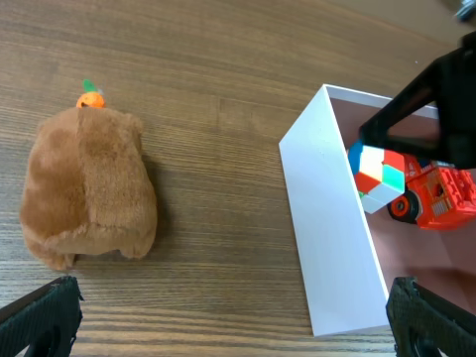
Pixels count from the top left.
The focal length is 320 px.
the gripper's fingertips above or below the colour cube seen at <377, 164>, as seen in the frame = below
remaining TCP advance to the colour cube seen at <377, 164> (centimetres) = 20.9
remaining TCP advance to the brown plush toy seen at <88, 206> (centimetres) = 8.1
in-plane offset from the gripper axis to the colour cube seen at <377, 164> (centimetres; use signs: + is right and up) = (13.5, -4.9)
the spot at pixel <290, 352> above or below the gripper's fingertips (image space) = below
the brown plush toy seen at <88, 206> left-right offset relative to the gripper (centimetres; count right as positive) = -8.0
